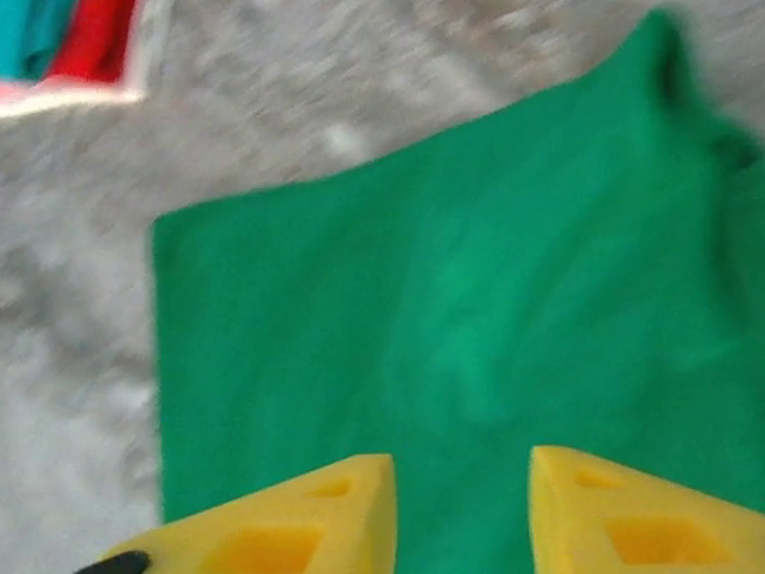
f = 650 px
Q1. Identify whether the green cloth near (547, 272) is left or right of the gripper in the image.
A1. right

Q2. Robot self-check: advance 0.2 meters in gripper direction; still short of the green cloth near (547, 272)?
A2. No

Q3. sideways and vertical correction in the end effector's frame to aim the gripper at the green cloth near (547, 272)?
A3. Right 0.031 meters and down 0.035 meters

